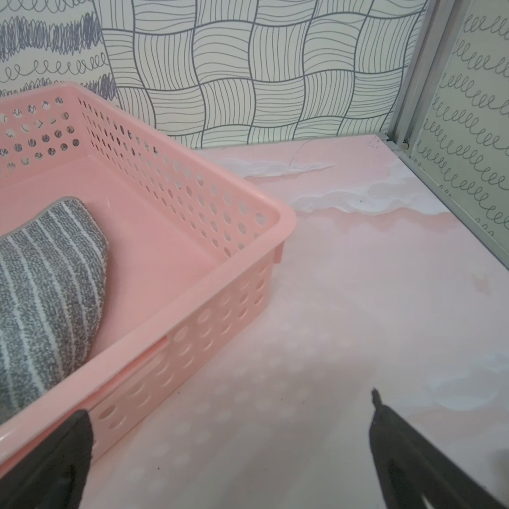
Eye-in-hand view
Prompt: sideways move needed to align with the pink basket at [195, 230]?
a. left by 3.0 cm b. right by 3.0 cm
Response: a. left by 3.0 cm

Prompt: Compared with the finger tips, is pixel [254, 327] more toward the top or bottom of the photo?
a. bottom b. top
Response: b. top

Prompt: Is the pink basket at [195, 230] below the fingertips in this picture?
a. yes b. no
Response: b. no

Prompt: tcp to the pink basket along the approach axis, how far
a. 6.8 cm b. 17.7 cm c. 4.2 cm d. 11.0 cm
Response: b. 17.7 cm

